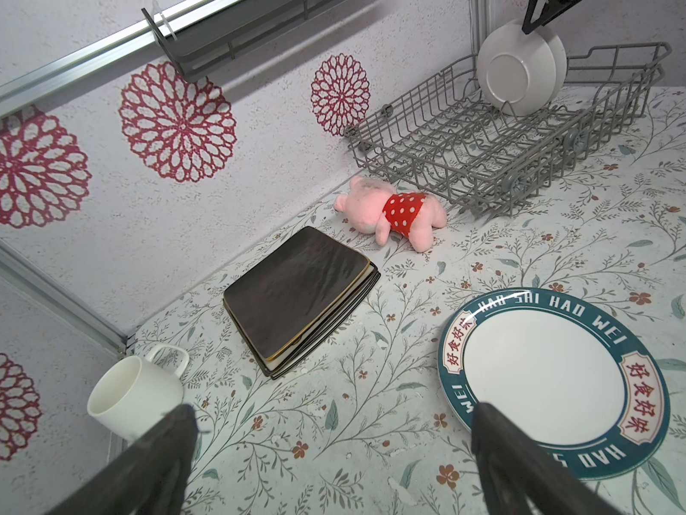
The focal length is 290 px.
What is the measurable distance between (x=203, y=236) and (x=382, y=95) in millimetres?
578

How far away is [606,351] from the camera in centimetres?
28.5

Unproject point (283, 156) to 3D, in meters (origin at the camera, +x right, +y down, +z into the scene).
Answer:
(-0.149, -0.233, 0.701)

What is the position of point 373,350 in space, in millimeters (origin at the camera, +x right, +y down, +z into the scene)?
(40, 119, 396)

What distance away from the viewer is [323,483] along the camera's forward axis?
0.308 meters

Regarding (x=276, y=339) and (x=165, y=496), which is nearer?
(x=165, y=496)

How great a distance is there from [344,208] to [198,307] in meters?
0.365

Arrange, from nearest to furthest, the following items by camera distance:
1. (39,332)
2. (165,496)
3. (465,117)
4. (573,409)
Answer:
1. (165,496)
2. (573,409)
3. (39,332)
4. (465,117)

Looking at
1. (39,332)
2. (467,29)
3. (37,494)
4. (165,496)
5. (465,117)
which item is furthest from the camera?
(467,29)

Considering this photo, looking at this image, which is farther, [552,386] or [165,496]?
[552,386]

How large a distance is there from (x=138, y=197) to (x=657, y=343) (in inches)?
31.92

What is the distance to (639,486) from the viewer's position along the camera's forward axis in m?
0.234

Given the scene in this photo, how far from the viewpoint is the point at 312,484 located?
310 mm

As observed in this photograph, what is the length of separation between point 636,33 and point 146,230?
1094mm

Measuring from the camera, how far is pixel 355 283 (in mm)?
424

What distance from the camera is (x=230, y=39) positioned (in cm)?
45.4

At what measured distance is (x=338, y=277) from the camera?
17.16 inches

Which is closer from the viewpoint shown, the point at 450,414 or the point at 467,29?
the point at 450,414

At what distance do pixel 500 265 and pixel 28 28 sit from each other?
0.775 metres

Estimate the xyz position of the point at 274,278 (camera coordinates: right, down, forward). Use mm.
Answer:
(-119, 33, 491)

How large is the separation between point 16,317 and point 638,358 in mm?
858

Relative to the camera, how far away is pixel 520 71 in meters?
0.578

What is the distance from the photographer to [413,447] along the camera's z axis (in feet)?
0.990
